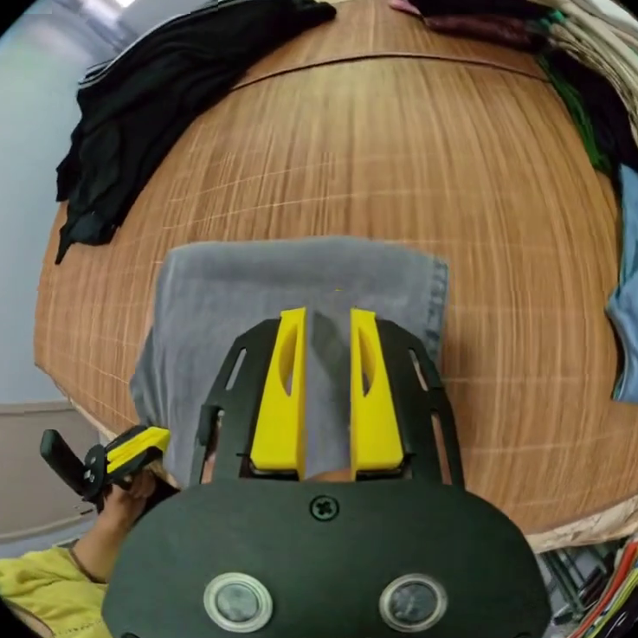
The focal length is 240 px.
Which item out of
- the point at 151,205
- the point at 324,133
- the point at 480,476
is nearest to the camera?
the point at 480,476

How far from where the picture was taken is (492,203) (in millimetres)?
208

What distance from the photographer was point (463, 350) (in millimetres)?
200

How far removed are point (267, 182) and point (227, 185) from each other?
74 mm

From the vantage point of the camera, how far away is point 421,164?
0.781 ft

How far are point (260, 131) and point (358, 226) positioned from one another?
0.868 feet

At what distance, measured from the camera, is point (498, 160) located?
0.208 meters

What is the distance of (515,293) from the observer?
19.1 centimetres

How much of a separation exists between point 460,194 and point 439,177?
0.103 feet

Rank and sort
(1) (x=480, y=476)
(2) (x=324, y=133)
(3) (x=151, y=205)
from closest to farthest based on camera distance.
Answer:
(1) (x=480, y=476)
(2) (x=324, y=133)
(3) (x=151, y=205)

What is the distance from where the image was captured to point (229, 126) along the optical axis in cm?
35.4

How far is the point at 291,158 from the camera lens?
294 millimetres

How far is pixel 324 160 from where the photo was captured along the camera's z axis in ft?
0.909

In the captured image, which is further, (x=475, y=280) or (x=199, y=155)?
(x=199, y=155)

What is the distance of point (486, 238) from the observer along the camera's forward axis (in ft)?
0.677

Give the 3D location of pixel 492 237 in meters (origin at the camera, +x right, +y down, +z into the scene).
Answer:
(0.180, -0.086, 0.205)

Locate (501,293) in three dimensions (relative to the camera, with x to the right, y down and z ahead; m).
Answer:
(0.179, -0.027, 0.195)

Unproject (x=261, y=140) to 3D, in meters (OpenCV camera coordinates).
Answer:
(-0.094, -0.283, 0.319)

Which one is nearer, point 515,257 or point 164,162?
point 515,257

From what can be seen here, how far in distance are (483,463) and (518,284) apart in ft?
0.592

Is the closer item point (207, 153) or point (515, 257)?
point (515, 257)

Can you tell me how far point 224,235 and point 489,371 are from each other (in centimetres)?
35.2

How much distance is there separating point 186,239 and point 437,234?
13.70 inches
